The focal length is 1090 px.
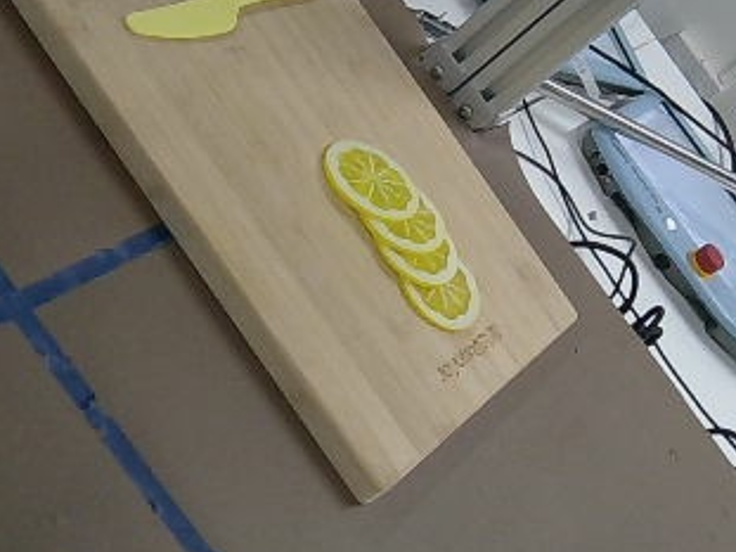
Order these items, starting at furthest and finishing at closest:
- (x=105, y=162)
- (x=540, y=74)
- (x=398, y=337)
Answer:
(x=540, y=74) > (x=398, y=337) > (x=105, y=162)

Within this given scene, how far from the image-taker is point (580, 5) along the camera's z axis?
26.33 inches

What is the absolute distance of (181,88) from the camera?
1.827ft

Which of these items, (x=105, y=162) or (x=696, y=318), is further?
(x=696, y=318)

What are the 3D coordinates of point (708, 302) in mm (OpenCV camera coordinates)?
(329, 25, 1033)

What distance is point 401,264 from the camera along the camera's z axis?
588mm

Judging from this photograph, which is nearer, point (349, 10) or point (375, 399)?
point (375, 399)

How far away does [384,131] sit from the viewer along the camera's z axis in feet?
2.140

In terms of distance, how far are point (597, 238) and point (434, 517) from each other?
517 millimetres

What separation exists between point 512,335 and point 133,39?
263mm

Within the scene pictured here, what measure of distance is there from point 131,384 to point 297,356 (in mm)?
80

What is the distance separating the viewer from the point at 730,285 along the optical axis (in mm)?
1074

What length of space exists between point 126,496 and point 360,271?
0.183 metres

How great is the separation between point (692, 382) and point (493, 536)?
0.480 meters

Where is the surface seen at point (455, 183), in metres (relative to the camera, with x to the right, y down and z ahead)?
(0.054, -0.057, 0.674)

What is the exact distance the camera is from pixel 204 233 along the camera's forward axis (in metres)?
0.519

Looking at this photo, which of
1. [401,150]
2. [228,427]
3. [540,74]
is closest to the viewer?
[228,427]

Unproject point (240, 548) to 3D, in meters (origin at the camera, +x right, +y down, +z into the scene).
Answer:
(-0.053, 0.114, 0.464)

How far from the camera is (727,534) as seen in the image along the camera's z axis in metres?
0.707

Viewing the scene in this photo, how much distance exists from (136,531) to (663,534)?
1.174ft

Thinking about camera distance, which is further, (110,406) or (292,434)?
(292,434)

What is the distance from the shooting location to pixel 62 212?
494 millimetres

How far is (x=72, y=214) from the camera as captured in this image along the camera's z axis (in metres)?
0.496
